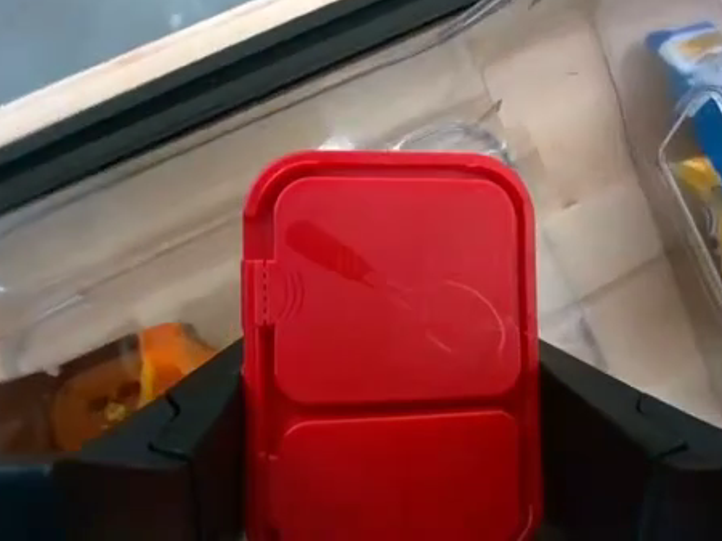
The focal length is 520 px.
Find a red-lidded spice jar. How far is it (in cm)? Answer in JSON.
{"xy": [390, 341], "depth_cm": 7.8}
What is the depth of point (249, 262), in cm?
7.9
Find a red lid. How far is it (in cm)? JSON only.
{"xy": [287, 363], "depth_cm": 7.6}
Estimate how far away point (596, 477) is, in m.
0.070
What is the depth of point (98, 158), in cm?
20.1
